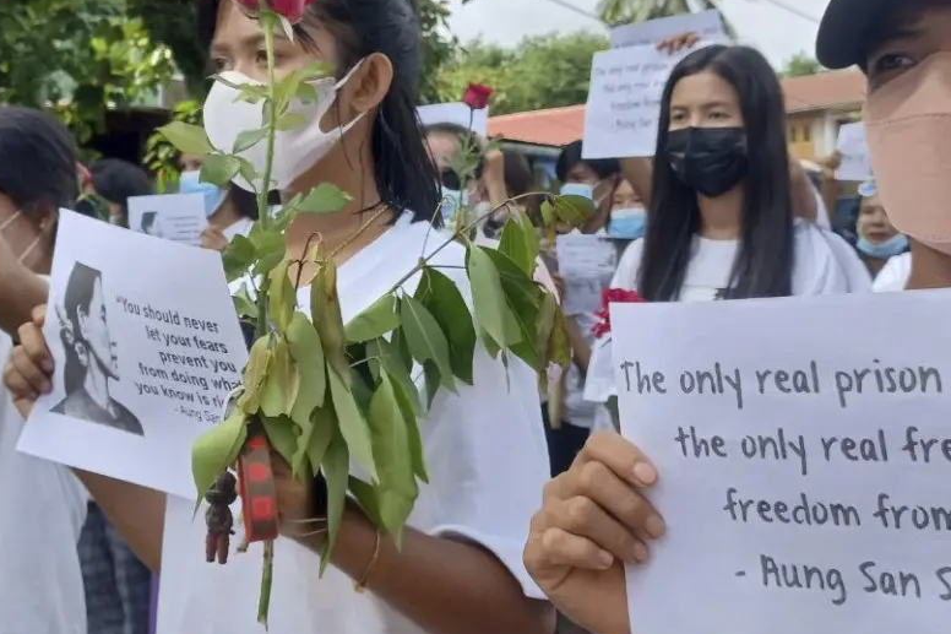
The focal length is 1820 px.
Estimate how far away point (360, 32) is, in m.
1.477
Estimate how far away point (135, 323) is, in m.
1.370
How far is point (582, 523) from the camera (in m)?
1.116
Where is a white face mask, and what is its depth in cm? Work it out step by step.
Location: (287, 141)
Opposite edges: (202, 120), (343, 135)
Span in the image = √((343 − 202)² + (135 − 120)²) = 142 px
True span ≈ 11.2 cm
Distance = focal length × true span ÷ span in the image = 1820 × 11.2 ÷ 142 = 143.5 cm
